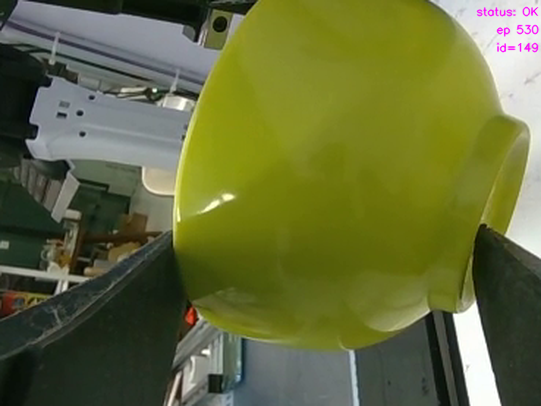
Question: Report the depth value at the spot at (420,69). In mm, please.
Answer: 120

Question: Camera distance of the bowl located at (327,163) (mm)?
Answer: 115

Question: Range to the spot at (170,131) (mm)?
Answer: 532

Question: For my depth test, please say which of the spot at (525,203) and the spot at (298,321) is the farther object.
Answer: spot at (525,203)

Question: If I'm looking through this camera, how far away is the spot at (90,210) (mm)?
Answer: 4902

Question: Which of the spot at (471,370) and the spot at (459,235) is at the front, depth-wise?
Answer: spot at (459,235)

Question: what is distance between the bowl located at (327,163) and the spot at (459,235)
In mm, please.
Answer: 33

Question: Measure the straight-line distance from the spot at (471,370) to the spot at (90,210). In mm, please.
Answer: 4751

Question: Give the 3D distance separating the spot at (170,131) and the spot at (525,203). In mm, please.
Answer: 312

